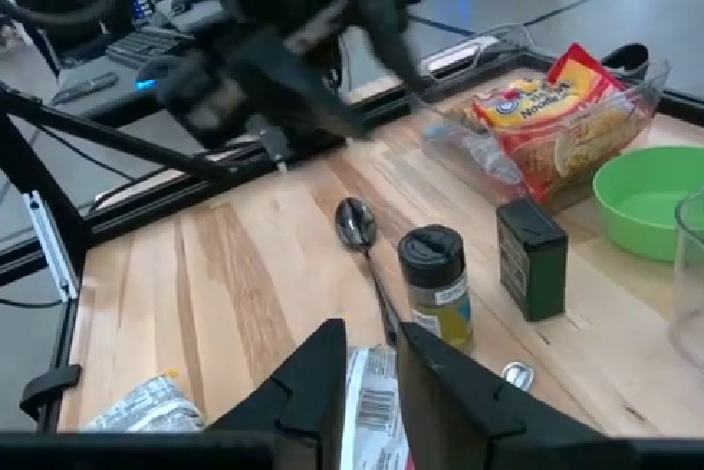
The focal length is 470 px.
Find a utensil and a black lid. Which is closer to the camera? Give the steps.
Utensil: pixel (355, 223), depth ≈ 50.3 cm
Black lid: pixel (430, 249), depth ≈ 31.2 cm
Comparison: 31.2 < 50.3
Closer: black lid
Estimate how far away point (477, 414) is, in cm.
6.3
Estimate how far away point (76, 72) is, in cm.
137.4
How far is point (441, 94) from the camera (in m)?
0.661
